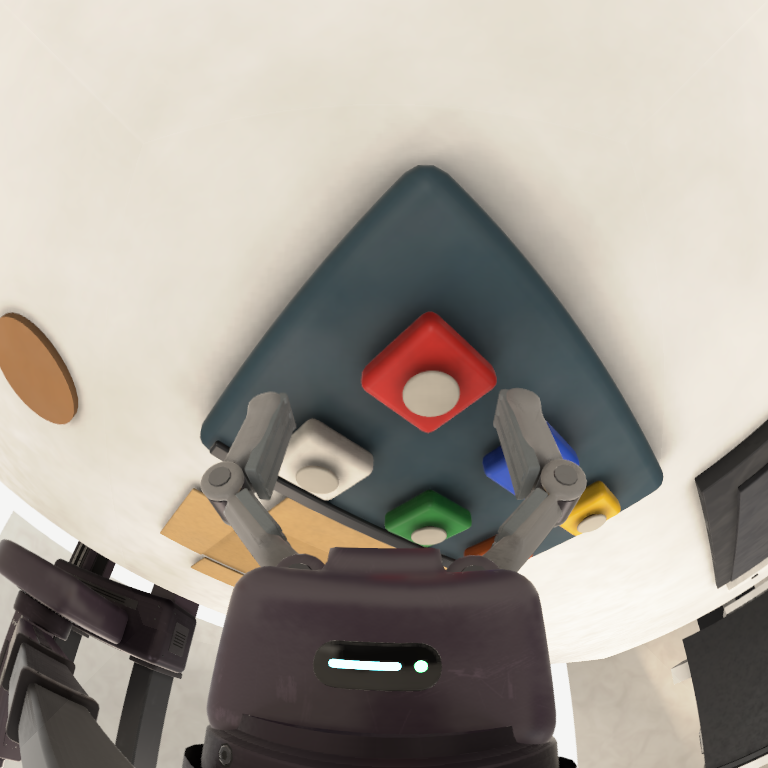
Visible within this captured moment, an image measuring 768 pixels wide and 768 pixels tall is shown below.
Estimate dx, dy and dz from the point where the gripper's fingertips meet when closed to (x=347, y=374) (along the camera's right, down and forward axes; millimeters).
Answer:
(-18, -12, 22)

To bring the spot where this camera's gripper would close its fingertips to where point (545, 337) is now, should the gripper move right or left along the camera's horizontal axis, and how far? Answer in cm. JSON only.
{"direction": "right", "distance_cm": 5.9}

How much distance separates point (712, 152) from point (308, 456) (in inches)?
9.29

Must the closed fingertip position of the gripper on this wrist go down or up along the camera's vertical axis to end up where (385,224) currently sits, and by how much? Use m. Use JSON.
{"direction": "up", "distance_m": 0.059}

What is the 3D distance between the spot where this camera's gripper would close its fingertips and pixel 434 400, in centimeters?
1.5

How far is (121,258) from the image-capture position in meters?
0.132

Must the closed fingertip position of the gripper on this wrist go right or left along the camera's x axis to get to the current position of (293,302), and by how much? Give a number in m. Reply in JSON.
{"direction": "left", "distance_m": 0.037}

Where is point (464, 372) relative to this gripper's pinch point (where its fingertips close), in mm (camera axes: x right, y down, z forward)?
(25, -12, 2)

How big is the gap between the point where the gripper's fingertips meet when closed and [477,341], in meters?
0.041

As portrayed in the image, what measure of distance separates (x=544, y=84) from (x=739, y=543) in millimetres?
618

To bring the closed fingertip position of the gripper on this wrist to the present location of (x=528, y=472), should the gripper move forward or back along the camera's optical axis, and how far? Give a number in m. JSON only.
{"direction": "back", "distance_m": 0.033}

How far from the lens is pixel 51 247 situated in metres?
0.124

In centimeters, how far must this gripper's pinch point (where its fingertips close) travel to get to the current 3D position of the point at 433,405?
1.5

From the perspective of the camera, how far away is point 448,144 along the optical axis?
0.106 meters

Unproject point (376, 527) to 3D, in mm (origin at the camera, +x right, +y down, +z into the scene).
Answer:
(-5, 89, 210)

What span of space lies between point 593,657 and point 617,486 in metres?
1.761

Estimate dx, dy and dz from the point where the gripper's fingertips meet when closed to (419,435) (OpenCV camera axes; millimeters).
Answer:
(13, 16, 42)

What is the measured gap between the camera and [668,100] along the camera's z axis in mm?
78

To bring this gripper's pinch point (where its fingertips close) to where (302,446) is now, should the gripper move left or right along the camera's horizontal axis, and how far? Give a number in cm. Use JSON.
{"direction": "left", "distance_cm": 3.8}

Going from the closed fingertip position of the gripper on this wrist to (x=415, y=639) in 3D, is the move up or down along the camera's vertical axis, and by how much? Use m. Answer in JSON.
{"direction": "down", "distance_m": 0.031}
